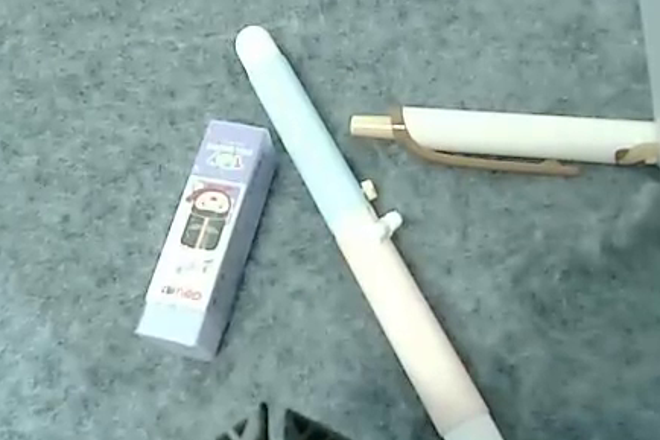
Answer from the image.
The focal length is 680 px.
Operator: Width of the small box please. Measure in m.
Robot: 0.019 meters
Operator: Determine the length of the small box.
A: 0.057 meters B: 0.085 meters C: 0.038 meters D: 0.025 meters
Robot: A
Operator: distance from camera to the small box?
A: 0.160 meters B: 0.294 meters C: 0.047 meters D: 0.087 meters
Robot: A
